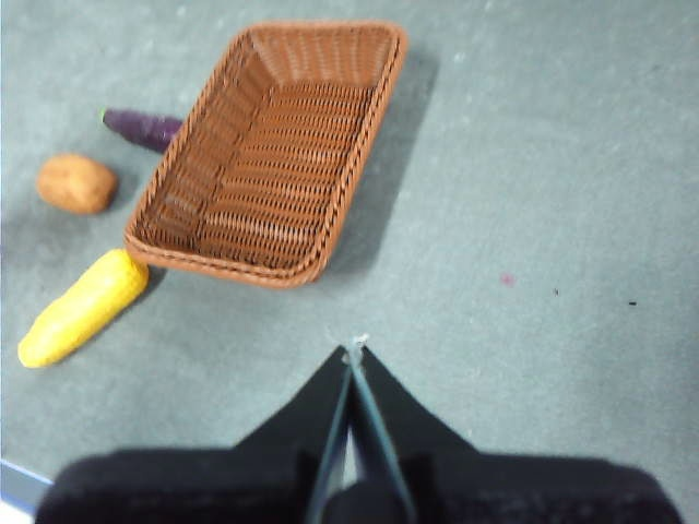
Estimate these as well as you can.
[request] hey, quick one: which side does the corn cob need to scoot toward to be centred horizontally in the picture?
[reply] right
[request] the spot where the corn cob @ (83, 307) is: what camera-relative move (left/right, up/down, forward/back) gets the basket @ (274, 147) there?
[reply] 15.3 cm to the left, then 15.9 cm down, then 8.0 cm back
